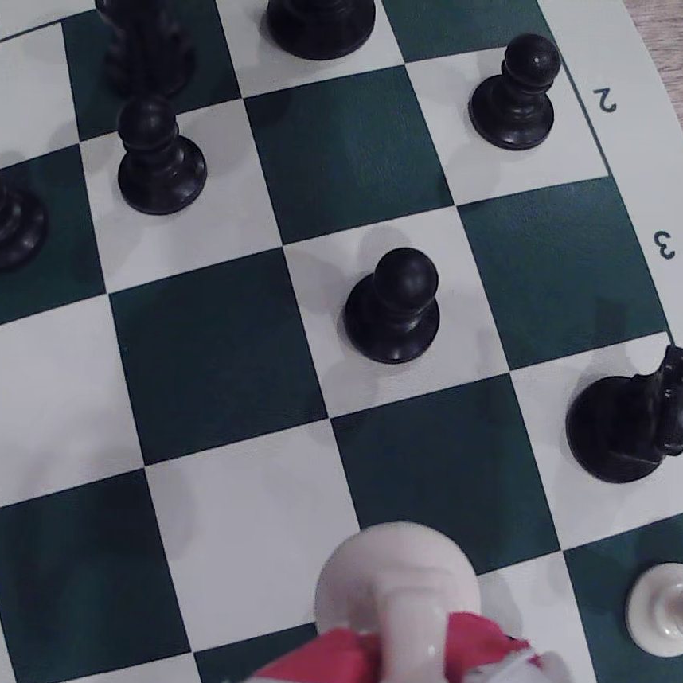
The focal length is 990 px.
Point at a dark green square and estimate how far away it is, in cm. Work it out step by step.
Pixel: (438, 446)
Edge pixels: (356, 510), (534, 460)
Apparent size = sqrt((534 - 356)^2 + (510 - 460)^2) = 185 px
Real size ≈ 3.7 cm
Distance = focal length * real size / apparent size = 990 * 3.7 / 185 = 19.8 cm
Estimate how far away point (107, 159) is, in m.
0.20
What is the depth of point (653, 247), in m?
0.20
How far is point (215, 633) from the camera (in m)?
0.18
